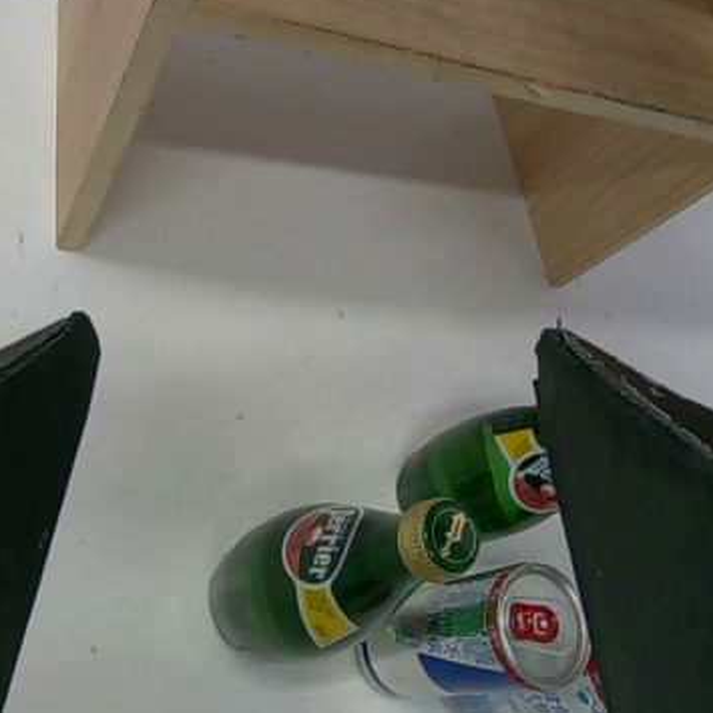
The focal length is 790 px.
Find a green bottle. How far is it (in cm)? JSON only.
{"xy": [304, 585], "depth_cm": 32.5}
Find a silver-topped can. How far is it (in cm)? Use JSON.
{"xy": [505, 629], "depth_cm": 33.6}
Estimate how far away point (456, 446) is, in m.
0.441
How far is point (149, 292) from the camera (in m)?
0.473
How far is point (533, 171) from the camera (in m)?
0.666
